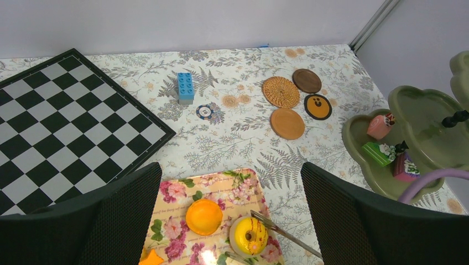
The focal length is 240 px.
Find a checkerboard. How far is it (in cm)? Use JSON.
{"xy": [80, 132], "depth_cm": 44.5}
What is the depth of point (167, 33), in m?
0.579
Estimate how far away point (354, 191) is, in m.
0.094
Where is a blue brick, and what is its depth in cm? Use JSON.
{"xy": [185, 77], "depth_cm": 54.4}
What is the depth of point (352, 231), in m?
0.086
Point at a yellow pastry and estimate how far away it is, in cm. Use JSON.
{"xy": [248, 231], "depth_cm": 41.9}
